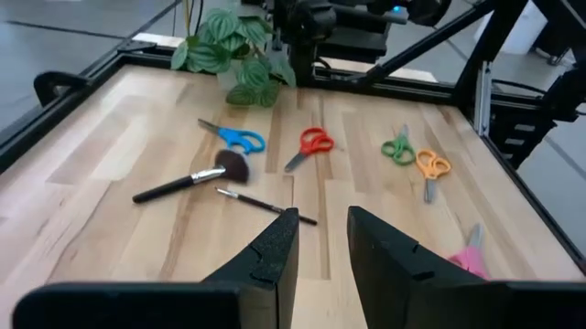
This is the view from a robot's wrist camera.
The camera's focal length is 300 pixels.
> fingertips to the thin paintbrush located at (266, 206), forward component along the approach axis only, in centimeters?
23.8 cm
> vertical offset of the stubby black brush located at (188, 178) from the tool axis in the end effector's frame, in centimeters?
down by 8.9 cm
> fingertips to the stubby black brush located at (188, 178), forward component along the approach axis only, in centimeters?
25.6 cm
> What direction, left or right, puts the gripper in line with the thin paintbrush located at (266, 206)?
left
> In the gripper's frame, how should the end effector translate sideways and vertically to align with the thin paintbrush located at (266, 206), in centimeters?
left by 4.7 cm and down by 11.9 cm
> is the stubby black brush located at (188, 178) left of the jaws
yes
